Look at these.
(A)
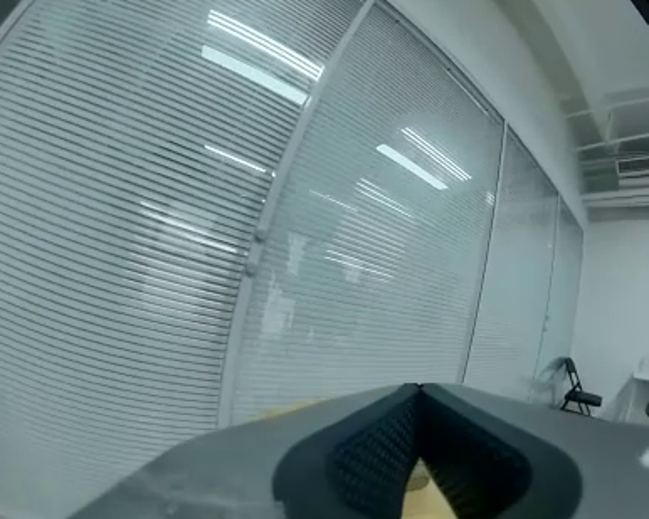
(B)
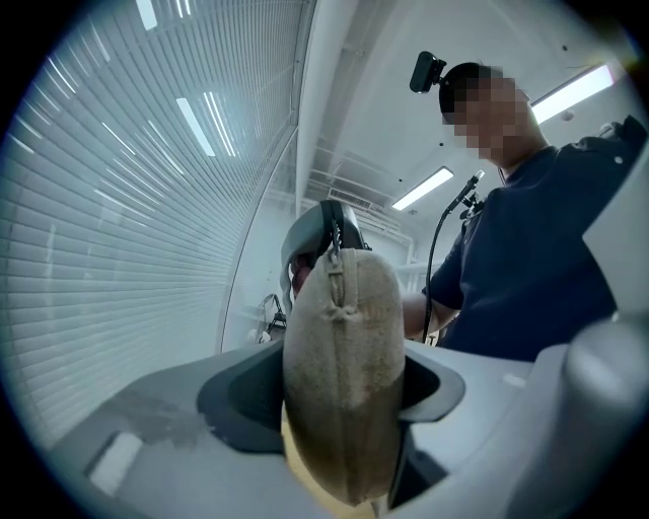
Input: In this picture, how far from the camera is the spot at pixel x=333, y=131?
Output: Approximately 2.015 meters.
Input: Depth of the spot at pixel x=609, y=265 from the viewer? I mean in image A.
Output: Looks like 1.736 meters.
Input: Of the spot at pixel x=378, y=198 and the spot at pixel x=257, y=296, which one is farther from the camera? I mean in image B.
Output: The spot at pixel x=378, y=198, by depth.
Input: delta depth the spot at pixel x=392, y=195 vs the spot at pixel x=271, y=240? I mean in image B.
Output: That's about 1.446 meters.
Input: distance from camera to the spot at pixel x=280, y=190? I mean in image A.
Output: Depth: 0.800 meters.
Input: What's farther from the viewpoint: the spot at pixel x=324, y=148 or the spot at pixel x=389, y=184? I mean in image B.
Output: The farther one is the spot at pixel x=389, y=184.
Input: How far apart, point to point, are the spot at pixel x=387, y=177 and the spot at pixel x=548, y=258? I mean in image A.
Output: About 1.733 meters apart.
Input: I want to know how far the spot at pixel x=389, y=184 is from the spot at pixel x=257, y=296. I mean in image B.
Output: Looks like 3.044 meters.
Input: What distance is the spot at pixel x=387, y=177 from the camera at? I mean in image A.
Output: Maybe 0.950 meters.
